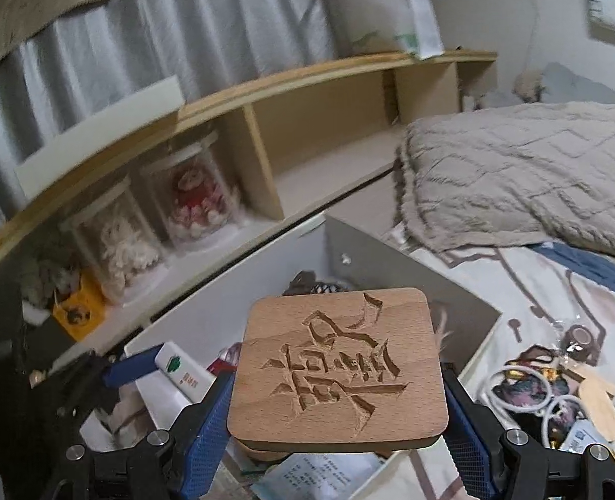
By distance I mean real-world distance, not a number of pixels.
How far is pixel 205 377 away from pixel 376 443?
0.131 metres

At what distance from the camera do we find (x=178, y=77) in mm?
669

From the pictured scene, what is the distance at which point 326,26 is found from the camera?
786mm

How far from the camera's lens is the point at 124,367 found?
187mm

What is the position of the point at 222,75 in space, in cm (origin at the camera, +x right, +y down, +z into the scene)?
(-22.9, -46.3, 71.3)

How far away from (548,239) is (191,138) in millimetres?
686

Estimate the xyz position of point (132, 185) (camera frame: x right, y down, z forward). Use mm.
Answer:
(-340, -135, 536)

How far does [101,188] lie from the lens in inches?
19.17

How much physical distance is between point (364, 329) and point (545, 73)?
3.146 ft

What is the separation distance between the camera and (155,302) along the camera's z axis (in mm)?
526

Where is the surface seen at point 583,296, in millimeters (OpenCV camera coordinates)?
(418, 55, 336)

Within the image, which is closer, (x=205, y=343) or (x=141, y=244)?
(x=205, y=343)

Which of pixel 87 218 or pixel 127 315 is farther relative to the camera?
pixel 127 315

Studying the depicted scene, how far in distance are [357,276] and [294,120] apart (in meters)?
0.586

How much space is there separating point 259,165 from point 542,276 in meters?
0.526

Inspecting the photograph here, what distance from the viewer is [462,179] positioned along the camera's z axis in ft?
1.613

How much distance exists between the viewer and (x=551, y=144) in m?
0.477

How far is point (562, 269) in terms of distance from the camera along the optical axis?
1.266 ft

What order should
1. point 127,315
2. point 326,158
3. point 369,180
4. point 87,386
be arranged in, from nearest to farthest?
point 87,386 → point 127,315 → point 369,180 → point 326,158

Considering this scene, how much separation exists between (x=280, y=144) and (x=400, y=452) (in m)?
0.805

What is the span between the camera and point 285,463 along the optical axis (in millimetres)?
216

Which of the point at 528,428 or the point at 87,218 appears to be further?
the point at 87,218

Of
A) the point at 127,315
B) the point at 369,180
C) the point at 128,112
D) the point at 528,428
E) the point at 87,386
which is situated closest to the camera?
the point at 87,386
